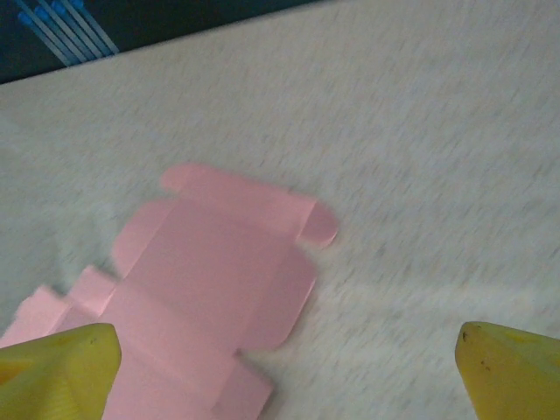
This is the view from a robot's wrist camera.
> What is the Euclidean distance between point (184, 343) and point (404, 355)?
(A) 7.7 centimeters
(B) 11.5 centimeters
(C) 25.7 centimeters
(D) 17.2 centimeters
D
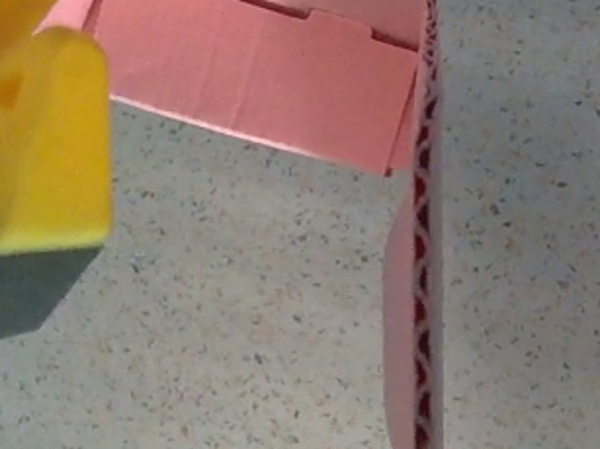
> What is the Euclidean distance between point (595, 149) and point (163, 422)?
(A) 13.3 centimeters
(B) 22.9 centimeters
B
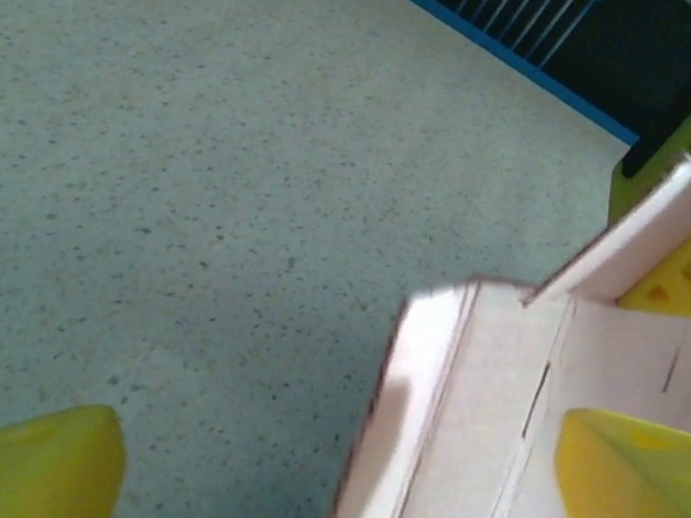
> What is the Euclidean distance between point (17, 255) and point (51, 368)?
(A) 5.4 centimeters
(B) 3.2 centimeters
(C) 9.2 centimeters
A
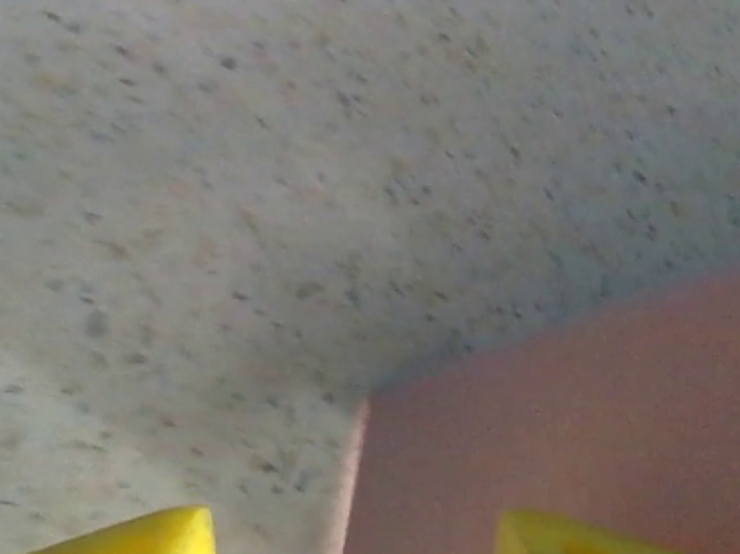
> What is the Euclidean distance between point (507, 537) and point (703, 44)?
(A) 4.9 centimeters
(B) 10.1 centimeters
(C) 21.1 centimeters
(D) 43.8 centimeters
C
